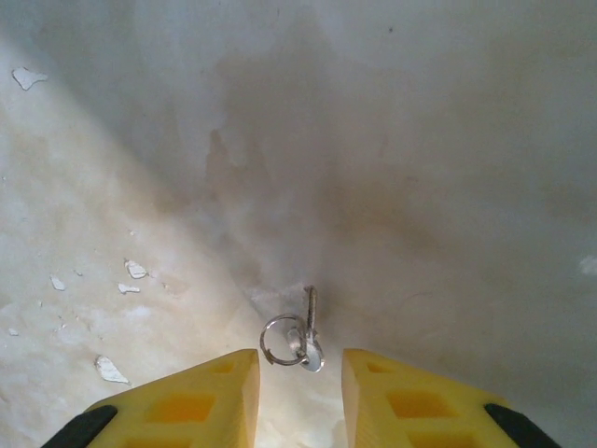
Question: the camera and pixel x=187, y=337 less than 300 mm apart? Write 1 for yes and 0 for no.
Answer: 1

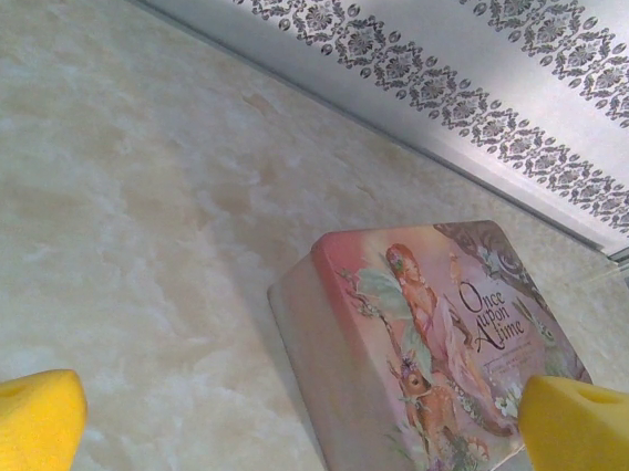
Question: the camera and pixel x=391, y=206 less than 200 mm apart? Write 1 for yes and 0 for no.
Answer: 0

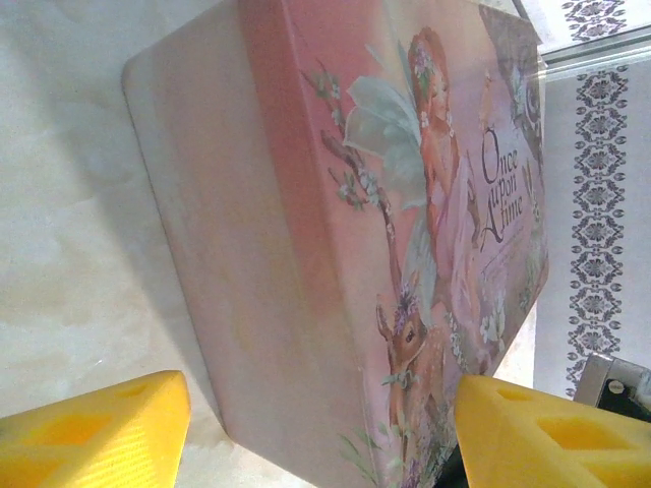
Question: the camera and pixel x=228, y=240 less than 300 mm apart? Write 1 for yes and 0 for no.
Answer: 1

